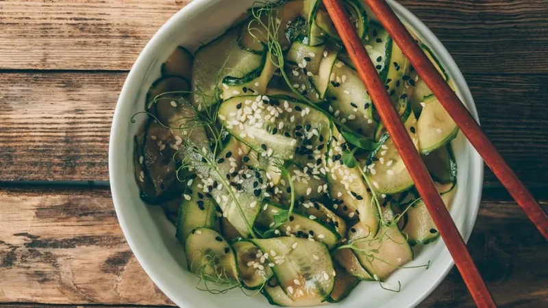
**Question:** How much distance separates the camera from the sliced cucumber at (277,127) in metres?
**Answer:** From the lens, the sliced cucumber at (277,127) is about 0.363 m away.

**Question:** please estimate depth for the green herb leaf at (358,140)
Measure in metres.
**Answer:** The camera is separated from the green herb leaf at (358,140) by 0.359 m.

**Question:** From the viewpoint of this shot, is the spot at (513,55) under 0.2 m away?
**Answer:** No

